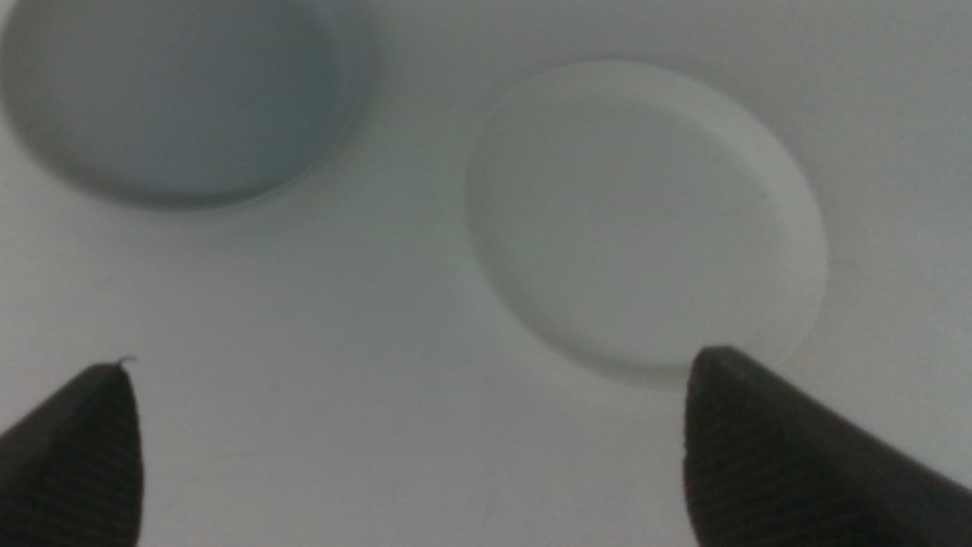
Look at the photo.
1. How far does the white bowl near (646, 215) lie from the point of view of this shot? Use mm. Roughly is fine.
Maybe 467 millimeters.
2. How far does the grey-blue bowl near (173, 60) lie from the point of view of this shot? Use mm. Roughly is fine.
Maybe 485 millimeters.
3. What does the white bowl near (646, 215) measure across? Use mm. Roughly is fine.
Around 186 millimeters, I'd say.
